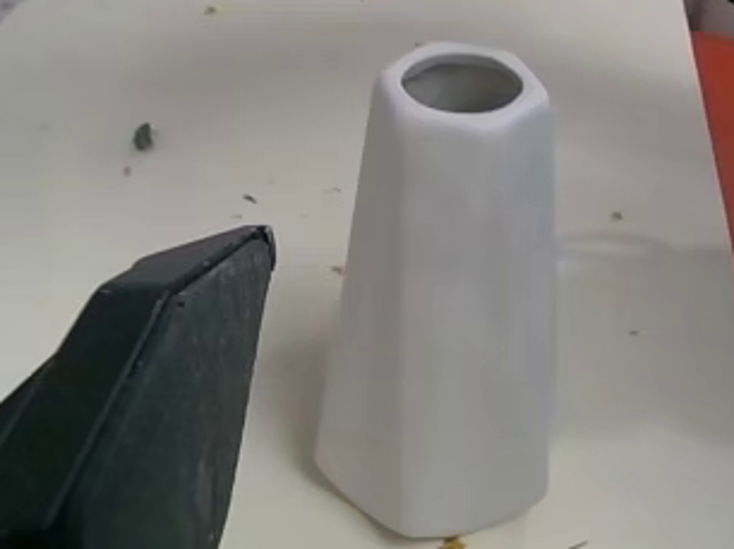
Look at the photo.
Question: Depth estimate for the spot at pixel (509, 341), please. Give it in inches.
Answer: 9.8 in

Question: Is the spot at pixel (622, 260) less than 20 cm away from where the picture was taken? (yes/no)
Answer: No

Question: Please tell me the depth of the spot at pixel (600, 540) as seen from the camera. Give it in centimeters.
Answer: 28.5 cm

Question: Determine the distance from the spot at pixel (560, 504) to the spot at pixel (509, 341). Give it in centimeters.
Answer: 7.4 cm

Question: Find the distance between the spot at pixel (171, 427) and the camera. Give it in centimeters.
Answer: 7.7 cm

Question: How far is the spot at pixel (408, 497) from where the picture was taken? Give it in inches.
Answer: 10.8 in

